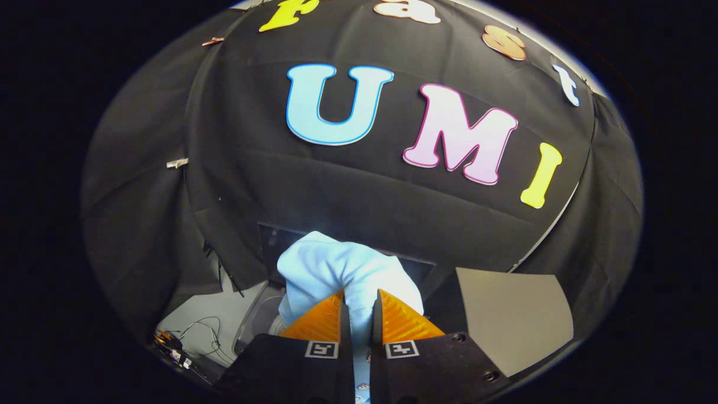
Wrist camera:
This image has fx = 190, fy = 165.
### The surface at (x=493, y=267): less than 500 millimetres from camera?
No

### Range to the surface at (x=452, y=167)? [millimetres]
557 millimetres

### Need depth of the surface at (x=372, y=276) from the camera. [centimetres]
13 centimetres

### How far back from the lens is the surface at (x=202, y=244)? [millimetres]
778 millimetres

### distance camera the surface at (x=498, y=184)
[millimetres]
552 millimetres

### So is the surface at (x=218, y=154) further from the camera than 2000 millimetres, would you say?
No

